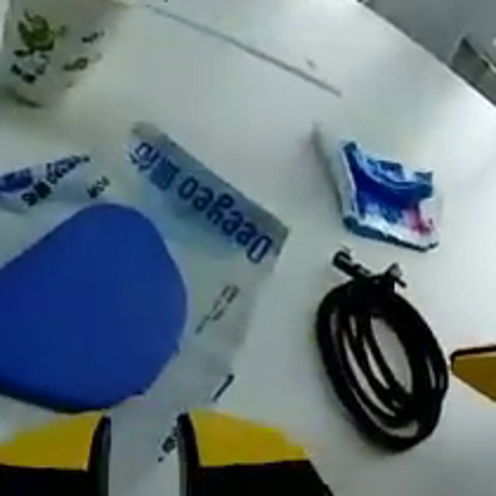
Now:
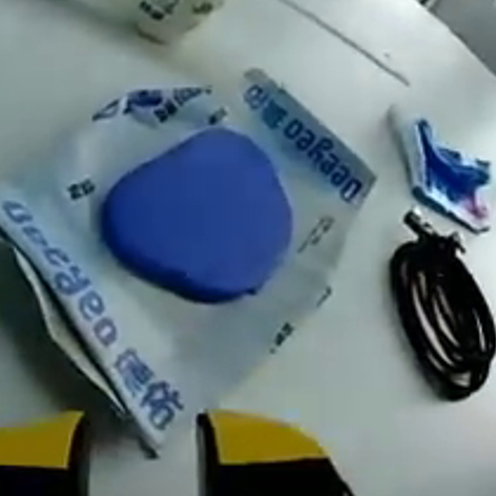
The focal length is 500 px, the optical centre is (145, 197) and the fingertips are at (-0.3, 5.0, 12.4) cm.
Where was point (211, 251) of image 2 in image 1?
[88, 355]
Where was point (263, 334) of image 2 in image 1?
[151, 439]
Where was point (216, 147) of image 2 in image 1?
[93, 228]
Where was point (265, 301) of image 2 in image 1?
[155, 399]
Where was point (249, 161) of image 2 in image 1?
[133, 237]
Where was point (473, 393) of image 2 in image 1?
[421, 441]
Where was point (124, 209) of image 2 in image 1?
out of view
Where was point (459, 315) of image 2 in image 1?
[401, 354]
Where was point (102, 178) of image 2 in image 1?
out of view
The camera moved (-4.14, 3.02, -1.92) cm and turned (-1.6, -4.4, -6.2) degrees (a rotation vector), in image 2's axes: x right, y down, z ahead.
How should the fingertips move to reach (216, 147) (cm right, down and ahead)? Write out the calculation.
Match in image 1: (93, 228)
Lens distortion: small
Without the rotation = (93, 228) rotated by (1.6, 4.4, 6.2) degrees = (129, 210)
Shift in x = 129 - 216 = -87 px
Pixels from centre = 129 - 145 = -16 px
Depth = (focal length * move right - pixels from centre * move ahead) / shift = (500 * (-4.14) - (-16) * (-1.92)) / (-87) = (-2070 - 30.72) / (-87) = -2100.72 / (-87) = 24.1 cm
Right of the camera = (x - centre x) * depth / focal length = (216 - 145) * 24.1 / 500 = 3.4 cm
Down from the camera = (y - centre y) * depth / focal length = (147 - 197) * 24.1 / 500 = -2.4 cm
Offset = (right, down, depth) - fingertips = (3.4, -2.4, 24.1) - (-0.3, 5.0, 12.4) = (3.7, -7.4, 11.7) cm
If I closed now, would that point be between the fingertips? no
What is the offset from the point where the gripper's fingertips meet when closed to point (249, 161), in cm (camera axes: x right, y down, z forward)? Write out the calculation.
Match in image 1: (133, 237)
Lens distortion: small
Without the rotation = (133, 237) rotated by (1.6, 4.4, 6.2) degrees = (168, 224)
Shift in x = 168 - 249 = -81 px
Pixels from centre = 168 - 145 = 23 px
Depth = (focal length * move right - pixels from centre * move ahead) / shift = (500 * (-4.14) - 23 * (-1.92)) / (-81) = (-2070 - (-44.16)) / (-81) = -2025.84 / (-81) = 25.0 cm
Right of the camera = (x - centre x) * depth / focal length = (249 - 145) * 25.0 / 500 = 5.2 cm
Down from the camera = (y - centre y) * depth / focal length = (161 - 197) * 25.0 / 500 = -1.8 cm
Offset = (right, down, depth) - fingertips = (5.2, -1.8, 25.0) - (-0.3, 5.0, 12.4) = (5.5, -6.8, 12.6) cm
If I closed now, would that point be between the fingertips? no
